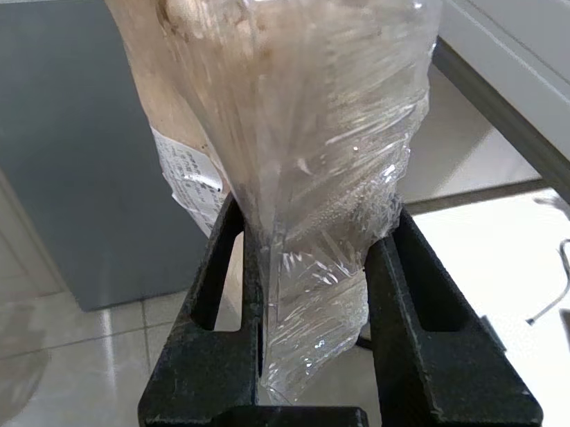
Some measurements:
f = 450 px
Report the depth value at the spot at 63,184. 0.762 m
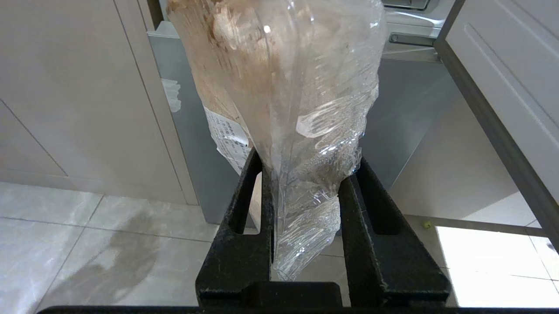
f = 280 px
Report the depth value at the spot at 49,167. 1.034 m
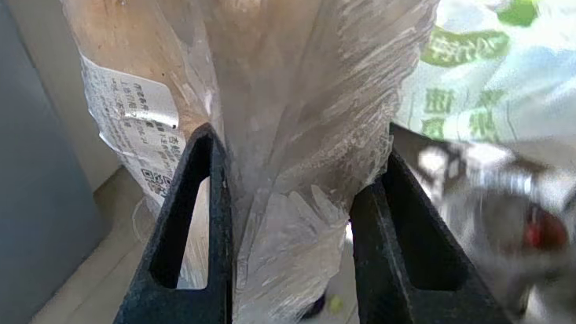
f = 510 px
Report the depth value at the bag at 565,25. 0.470 m
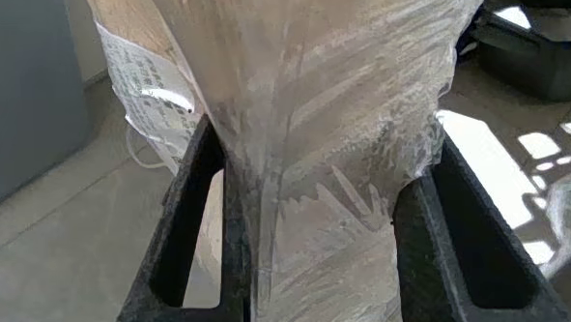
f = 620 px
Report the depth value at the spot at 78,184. 1.213 m
